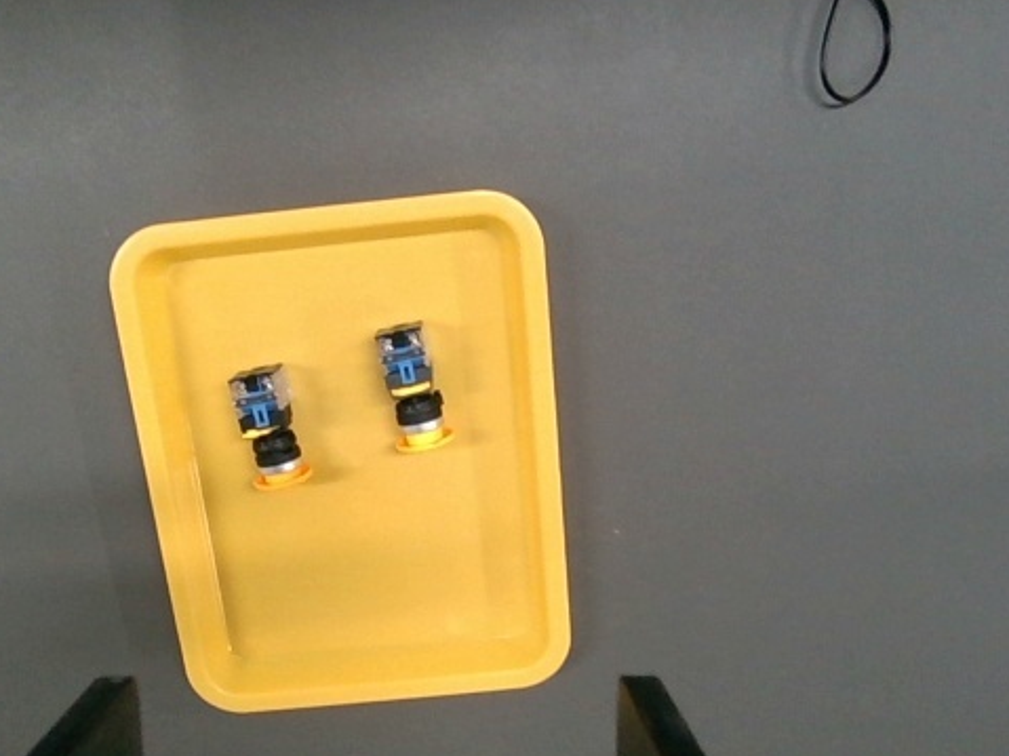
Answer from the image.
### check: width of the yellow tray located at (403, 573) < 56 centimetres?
Yes

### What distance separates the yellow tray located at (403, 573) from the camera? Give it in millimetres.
576

